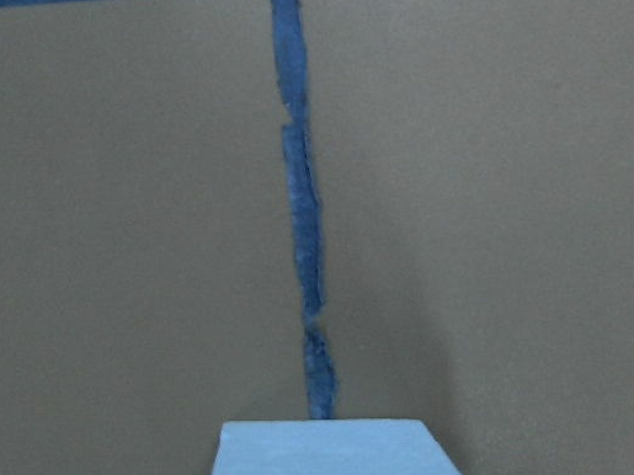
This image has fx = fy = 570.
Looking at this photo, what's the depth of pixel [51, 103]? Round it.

Roughly 7 inches from the viewpoint.

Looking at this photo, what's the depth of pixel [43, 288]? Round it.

Roughly 7 inches from the viewpoint.

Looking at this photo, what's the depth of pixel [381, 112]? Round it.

Roughly 7 inches from the viewpoint.

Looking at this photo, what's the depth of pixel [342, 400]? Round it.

Roughly 7 inches from the viewpoint.

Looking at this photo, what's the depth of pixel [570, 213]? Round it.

Roughly 7 inches from the viewpoint.

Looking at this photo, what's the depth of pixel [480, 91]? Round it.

Roughly 7 inches from the viewpoint.

